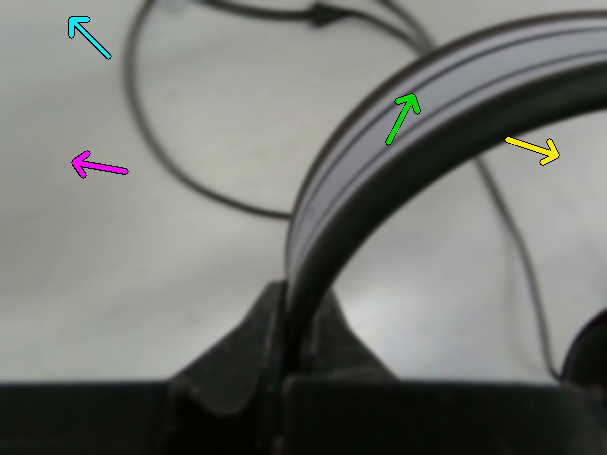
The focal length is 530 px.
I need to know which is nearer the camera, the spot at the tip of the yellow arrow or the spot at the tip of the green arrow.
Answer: spot at the tip of the green arrow
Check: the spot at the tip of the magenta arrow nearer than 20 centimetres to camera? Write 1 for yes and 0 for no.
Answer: 0
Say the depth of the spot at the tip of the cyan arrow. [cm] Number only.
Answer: 34.2
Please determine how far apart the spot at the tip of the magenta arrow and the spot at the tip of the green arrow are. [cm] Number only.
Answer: 28.5
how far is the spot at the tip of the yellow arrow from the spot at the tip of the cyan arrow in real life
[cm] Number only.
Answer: 38.4
